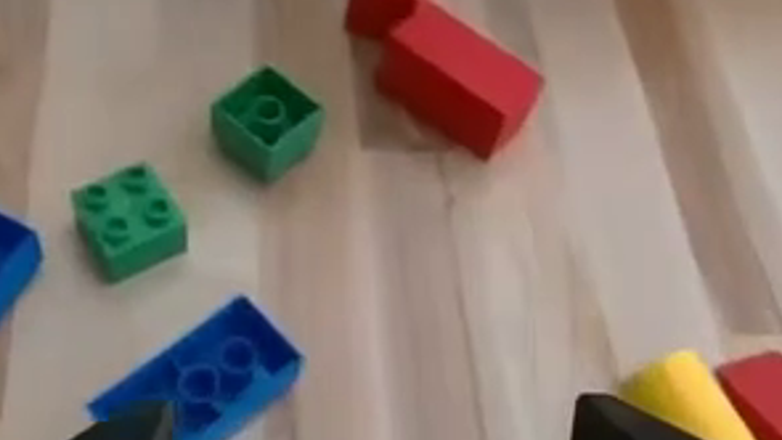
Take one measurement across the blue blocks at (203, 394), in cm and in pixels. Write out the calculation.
True span ≈ 3.6 cm
Edges: (168, 345), (232, 435)
Span in the image = √((232 − 168)² + (435 − 345)²) = 110 px
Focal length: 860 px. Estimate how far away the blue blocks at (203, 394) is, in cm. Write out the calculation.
Depth = focal length × true span / span in the image = 860 × 3.6 / 110 = 28.1 cm
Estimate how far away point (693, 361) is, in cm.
29.0
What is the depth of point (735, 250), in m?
0.348
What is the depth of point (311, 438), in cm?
29.3
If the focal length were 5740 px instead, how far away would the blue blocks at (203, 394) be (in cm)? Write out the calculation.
Depth = focal length × true span / span in the image = 5740 × 3.6 / 110 = 187.9 cm
